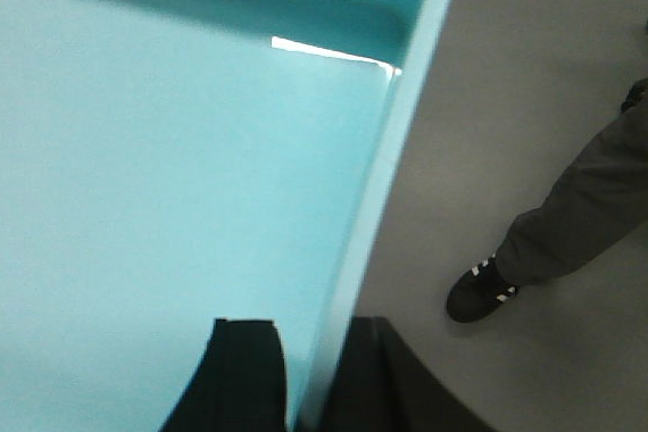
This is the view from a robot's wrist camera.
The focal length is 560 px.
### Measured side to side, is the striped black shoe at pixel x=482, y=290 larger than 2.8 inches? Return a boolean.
true

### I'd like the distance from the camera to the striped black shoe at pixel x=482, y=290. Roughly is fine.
About 48 inches.

